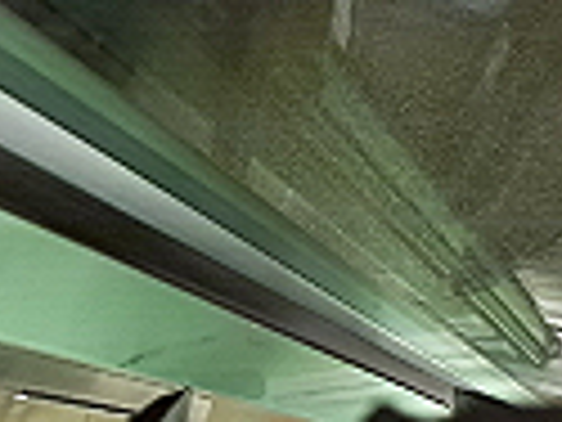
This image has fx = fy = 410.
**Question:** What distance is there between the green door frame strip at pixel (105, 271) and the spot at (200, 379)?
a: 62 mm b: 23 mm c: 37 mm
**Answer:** a

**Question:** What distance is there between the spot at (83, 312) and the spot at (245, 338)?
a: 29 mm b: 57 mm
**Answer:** b

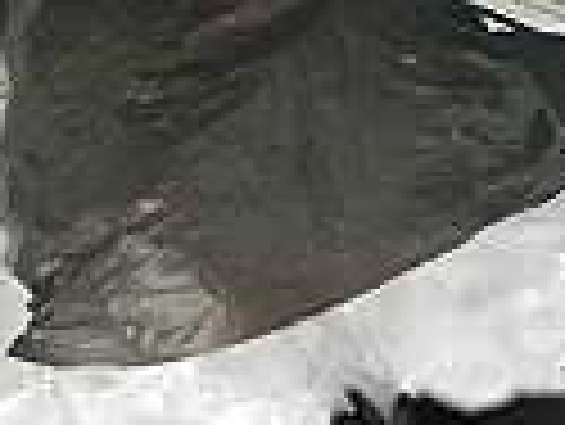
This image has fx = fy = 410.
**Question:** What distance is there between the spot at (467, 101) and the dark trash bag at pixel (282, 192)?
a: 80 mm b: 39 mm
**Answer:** a

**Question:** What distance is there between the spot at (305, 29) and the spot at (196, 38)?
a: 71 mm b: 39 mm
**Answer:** b

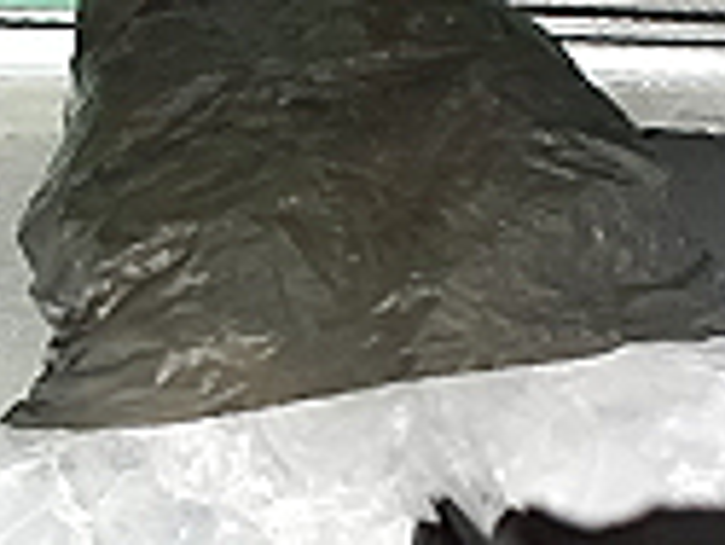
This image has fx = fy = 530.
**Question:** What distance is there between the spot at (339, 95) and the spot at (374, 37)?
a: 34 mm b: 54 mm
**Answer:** a

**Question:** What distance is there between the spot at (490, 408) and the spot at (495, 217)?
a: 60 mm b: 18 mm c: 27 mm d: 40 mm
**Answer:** a

